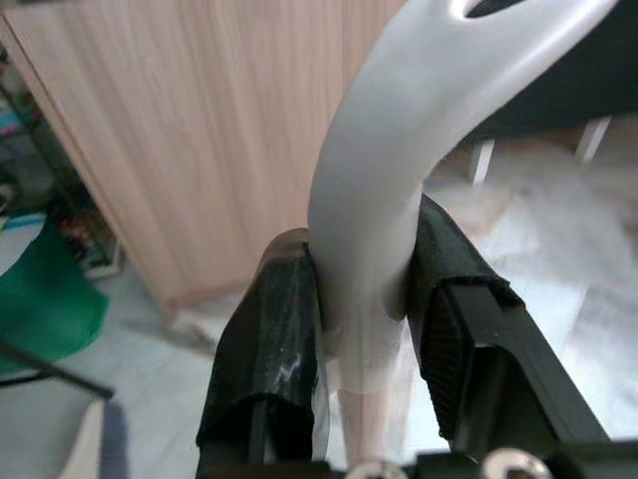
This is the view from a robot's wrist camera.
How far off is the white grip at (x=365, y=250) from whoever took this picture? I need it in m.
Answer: 0.067 meters
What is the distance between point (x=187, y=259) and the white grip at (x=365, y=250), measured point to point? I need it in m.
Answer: 0.826 meters
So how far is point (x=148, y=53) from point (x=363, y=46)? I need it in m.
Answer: 0.317 meters
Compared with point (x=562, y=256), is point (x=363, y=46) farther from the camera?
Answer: nope
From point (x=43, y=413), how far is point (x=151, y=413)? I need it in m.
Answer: 0.230 meters
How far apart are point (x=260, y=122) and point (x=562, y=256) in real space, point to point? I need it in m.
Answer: 0.834 meters
